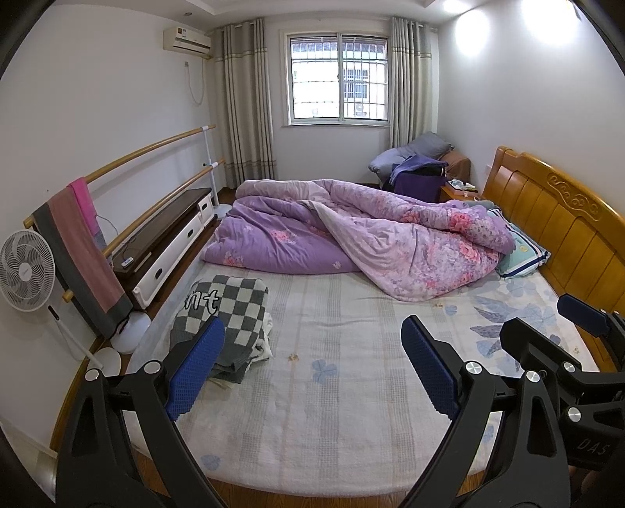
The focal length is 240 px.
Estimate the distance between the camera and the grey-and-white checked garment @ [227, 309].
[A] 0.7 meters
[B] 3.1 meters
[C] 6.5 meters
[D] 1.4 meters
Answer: A
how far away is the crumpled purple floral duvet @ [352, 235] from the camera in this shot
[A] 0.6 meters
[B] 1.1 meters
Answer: B
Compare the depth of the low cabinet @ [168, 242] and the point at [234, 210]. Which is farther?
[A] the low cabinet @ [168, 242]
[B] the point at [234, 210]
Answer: A
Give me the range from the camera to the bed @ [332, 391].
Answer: 0.6 meters.
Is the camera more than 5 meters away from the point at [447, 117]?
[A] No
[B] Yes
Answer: A
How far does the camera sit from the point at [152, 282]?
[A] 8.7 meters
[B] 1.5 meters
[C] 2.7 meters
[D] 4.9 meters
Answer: B
